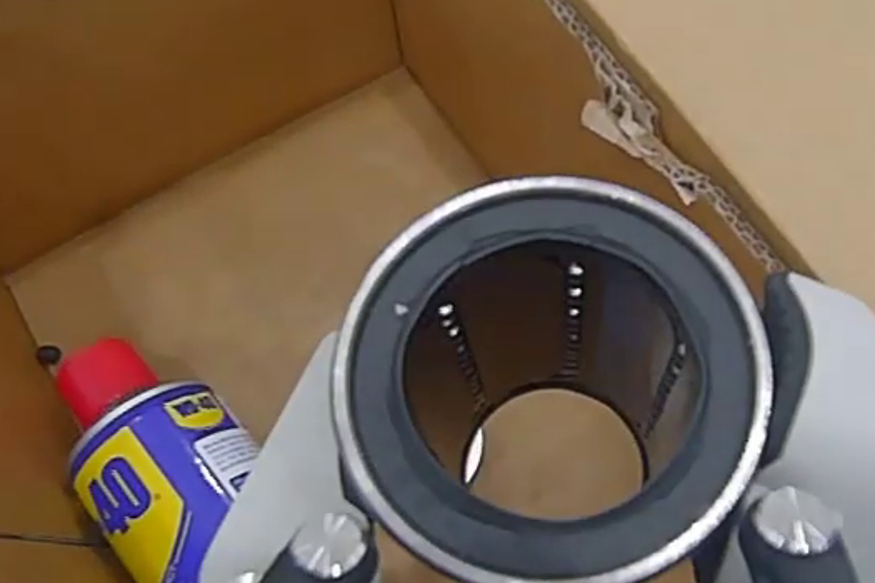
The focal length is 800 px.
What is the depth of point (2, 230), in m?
0.34
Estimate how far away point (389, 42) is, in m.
0.38
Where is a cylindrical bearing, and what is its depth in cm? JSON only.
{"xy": [530, 284], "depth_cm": 11.1}
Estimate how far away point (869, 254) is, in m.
0.21
